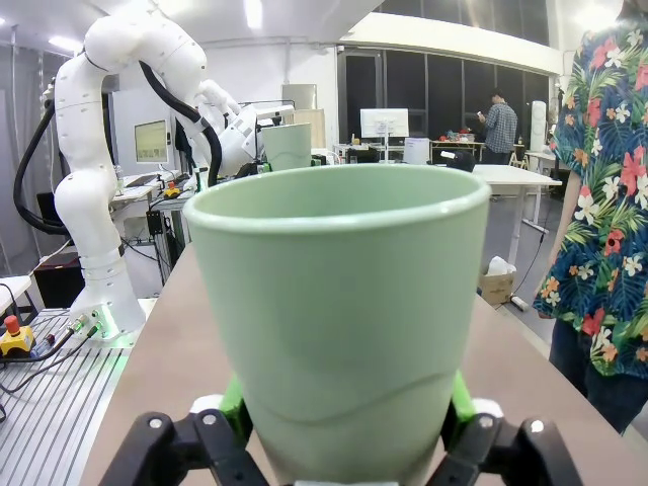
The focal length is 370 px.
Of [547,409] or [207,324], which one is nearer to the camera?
[547,409]

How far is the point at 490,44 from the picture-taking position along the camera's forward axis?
5115 millimetres

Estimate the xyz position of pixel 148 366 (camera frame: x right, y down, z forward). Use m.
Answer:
(-0.258, 0.162, 0.475)

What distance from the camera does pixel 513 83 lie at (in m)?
5.35

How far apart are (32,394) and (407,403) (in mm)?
835

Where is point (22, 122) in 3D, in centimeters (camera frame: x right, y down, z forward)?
(-339.2, -151.9, 286.5)

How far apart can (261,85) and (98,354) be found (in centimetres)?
575.6

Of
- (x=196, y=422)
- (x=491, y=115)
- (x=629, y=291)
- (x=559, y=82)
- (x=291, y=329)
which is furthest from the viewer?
(x=559, y=82)

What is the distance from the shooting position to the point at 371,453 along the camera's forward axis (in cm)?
8.6

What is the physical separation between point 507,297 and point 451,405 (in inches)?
100.05

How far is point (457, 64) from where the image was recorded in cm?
572.2

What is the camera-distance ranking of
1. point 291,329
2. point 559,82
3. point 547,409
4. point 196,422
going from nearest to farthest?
point 291,329 → point 196,422 → point 547,409 → point 559,82

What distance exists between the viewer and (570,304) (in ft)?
1.85

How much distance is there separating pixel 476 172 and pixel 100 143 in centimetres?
201.0

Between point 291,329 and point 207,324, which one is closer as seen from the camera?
point 291,329

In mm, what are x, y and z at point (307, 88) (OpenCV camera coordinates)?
(-269, -2826, 5630)

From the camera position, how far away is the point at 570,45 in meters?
4.33

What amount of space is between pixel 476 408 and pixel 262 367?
0.07m

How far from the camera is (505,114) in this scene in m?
4.03

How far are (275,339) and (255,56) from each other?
20.718ft

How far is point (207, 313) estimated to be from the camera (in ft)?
2.03

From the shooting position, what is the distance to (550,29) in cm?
466.3

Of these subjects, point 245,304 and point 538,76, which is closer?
point 245,304
